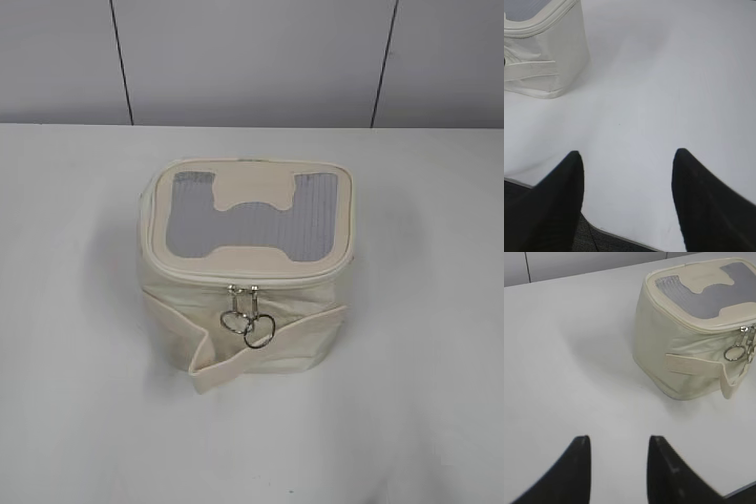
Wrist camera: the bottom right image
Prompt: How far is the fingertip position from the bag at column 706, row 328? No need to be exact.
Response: 285 millimeters

